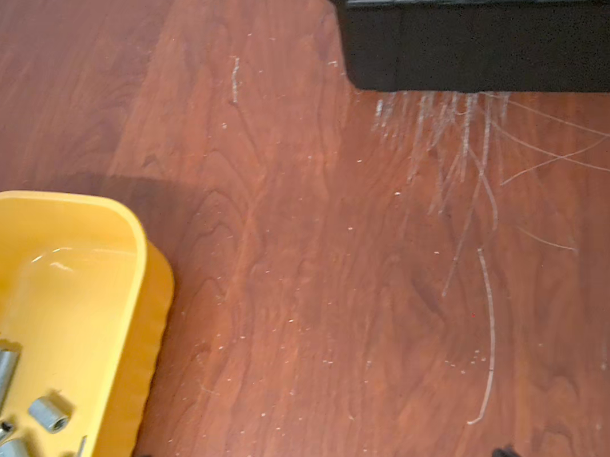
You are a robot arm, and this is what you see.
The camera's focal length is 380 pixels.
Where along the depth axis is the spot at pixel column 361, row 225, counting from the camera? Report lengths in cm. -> Depth: 30.0 cm.
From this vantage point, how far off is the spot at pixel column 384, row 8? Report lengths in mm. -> Somewhere near 268 mm.
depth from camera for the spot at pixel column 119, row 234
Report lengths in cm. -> The depth is 30.4 cm.
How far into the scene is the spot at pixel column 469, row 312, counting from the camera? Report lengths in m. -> Depth: 0.258 m.
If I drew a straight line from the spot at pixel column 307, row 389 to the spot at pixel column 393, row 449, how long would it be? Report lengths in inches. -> Roughly 2.6 in in a straight line.
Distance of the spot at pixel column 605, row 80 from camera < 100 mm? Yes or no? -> no
